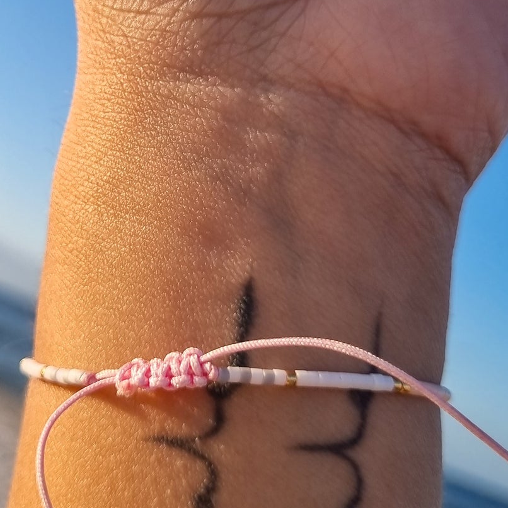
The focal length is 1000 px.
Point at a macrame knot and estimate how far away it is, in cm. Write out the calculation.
Position in the image: (166, 372)
Edges: (115, 380), (214, 365)
Size in pixels = sqrt((214 - 115)**2 + (380 - 365)**2) = 100 px
True size ~ 1.4 cm
Depth = focal length * true size / size in pixels = 1000 * 1.4 / 100 = 14.0 cm
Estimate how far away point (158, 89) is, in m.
0.165
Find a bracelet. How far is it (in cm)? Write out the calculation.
Position in the image: (209, 372)
Edges: (20, 368), (446, 389)
Size in pixels = sqrt((446 - 20)**2 + (389 - 368)**2) = 427 px
True size ~ 5.9 cm
Depth = focal length * true size / size in pixels = 1000 * 5.9 / 427 = 13.8 cm
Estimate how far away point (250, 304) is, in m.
0.146
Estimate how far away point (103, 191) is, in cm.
15.8
